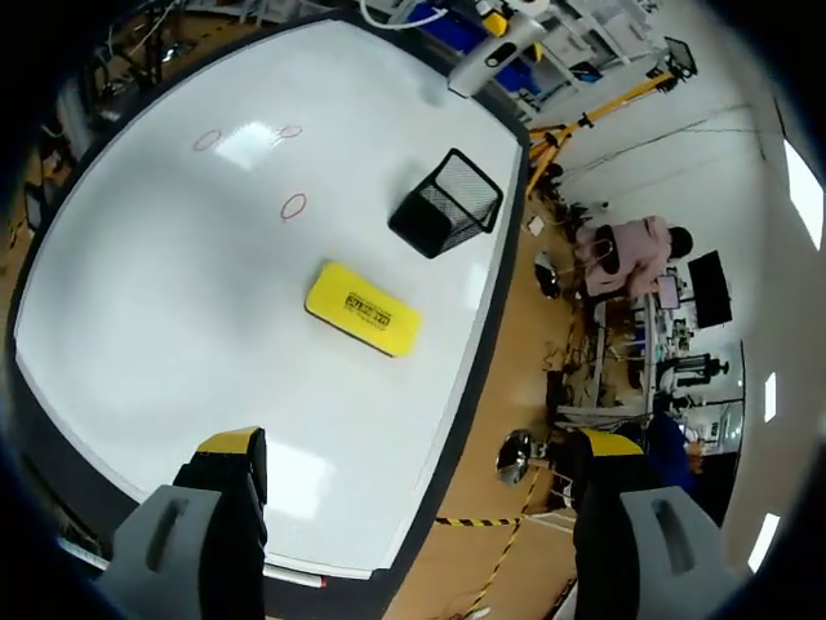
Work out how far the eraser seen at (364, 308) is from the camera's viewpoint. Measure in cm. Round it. 25cm from the camera.
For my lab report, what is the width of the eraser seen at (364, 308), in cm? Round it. It measures about 5cm.
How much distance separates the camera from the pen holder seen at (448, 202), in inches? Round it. 9in or so.
